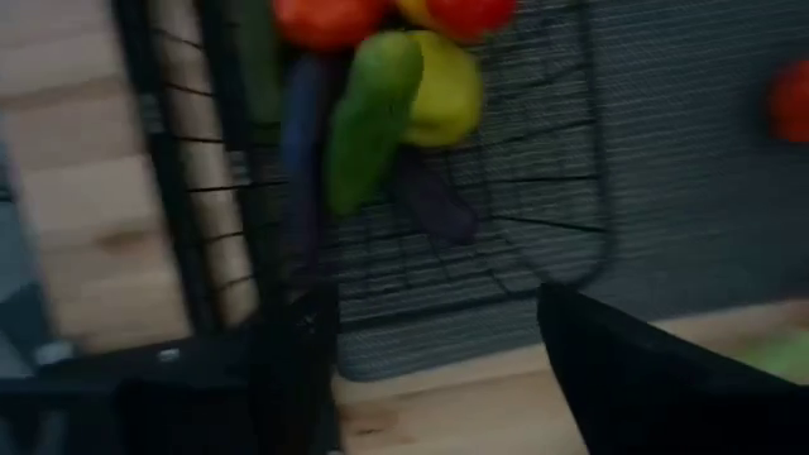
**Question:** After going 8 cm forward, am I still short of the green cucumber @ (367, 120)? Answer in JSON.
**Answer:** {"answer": true}

